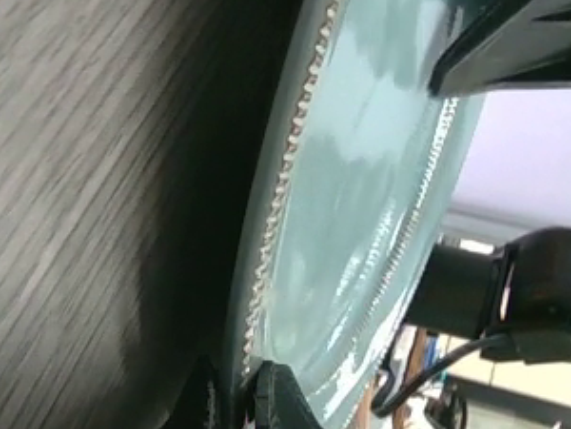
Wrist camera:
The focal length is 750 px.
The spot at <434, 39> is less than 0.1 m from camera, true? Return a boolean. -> False
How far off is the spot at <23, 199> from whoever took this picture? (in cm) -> About 8.4 cm.
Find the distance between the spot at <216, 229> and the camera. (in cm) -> About 15.2 cm.
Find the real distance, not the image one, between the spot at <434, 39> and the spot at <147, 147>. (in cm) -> About 14.6 cm.
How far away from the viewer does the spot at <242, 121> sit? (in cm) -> About 15.3 cm.
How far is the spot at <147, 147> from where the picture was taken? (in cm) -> About 11.3 cm.
